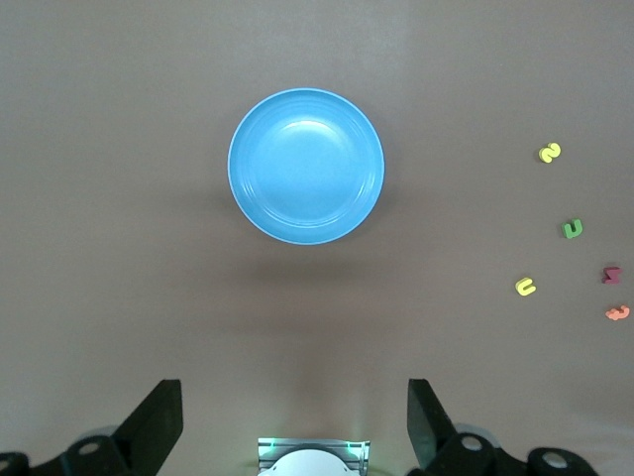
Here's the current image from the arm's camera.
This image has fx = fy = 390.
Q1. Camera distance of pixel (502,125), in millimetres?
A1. 495

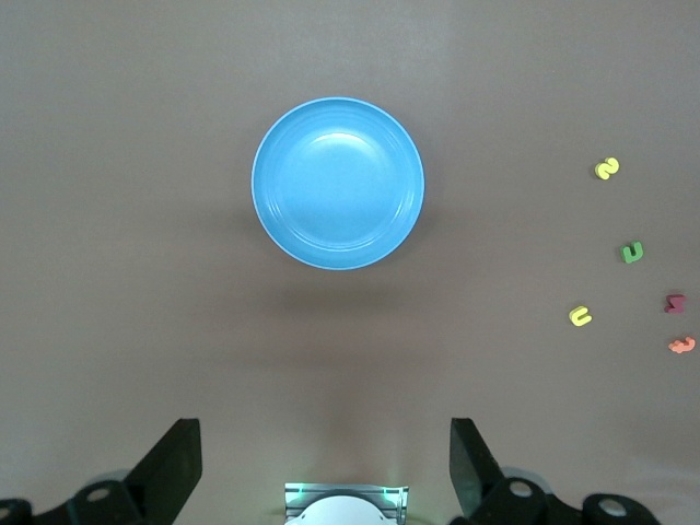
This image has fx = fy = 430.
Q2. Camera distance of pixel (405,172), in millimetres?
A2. 492

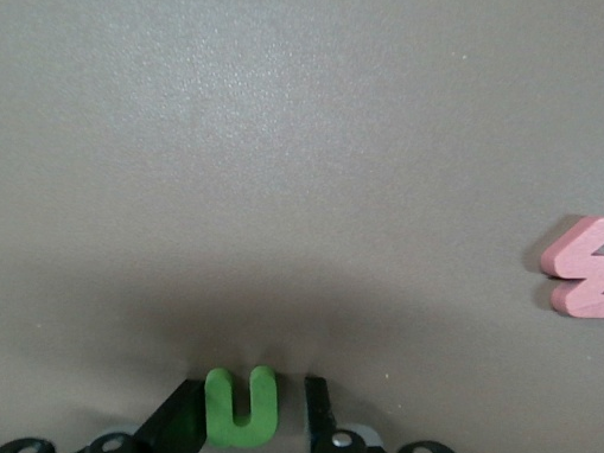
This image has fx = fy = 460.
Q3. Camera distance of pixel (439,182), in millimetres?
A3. 156

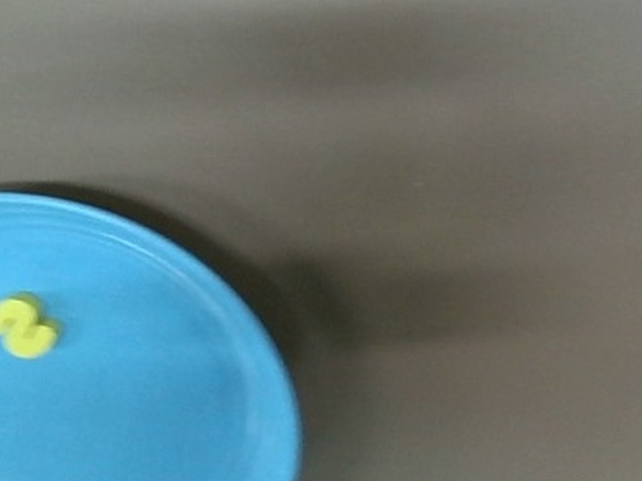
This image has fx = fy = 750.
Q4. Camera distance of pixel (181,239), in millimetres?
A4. 291

